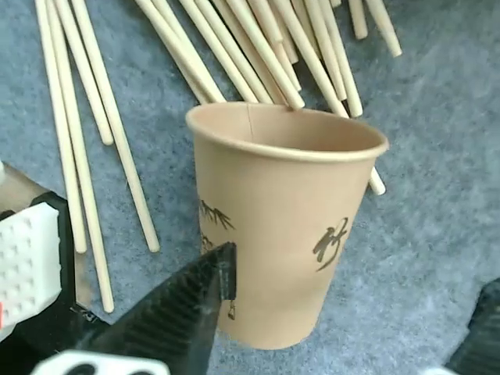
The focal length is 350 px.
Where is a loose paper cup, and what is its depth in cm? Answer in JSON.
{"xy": [281, 235], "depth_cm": 12.2}
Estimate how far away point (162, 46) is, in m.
0.172
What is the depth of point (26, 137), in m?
0.185
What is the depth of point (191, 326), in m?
0.085
